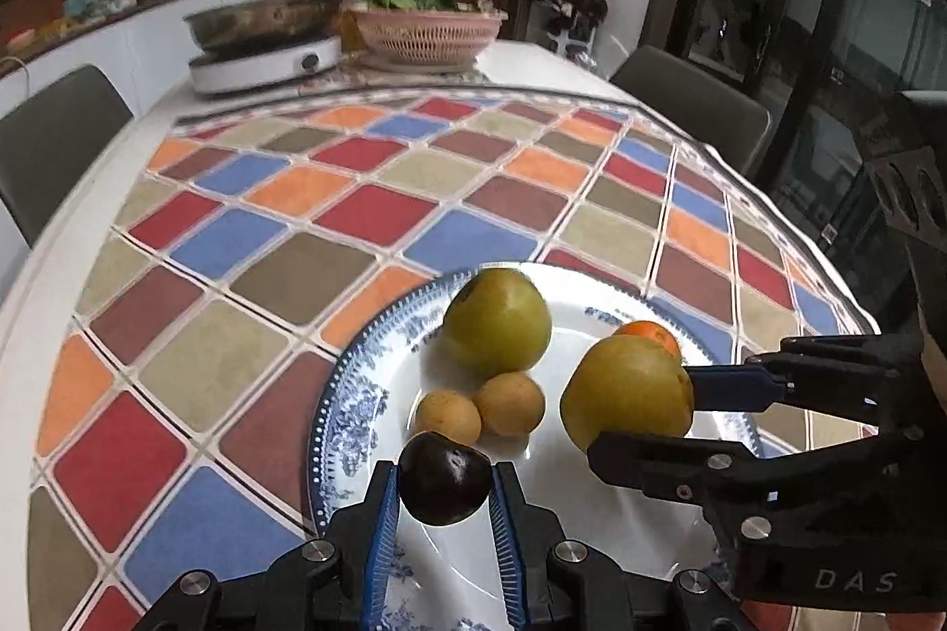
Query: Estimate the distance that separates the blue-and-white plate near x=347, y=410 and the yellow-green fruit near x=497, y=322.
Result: 72 millimetres
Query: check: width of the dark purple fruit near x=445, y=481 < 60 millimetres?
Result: Yep
